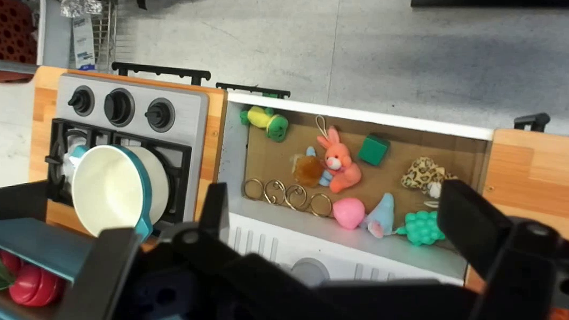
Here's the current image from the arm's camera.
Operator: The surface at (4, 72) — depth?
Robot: approx. 1005 millimetres
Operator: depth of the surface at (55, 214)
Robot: approx. 688 millimetres
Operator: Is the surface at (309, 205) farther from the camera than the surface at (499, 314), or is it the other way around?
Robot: the surface at (309, 205)
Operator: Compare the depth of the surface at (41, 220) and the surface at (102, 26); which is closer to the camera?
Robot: the surface at (41, 220)
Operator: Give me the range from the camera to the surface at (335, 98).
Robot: approx. 1054 millimetres
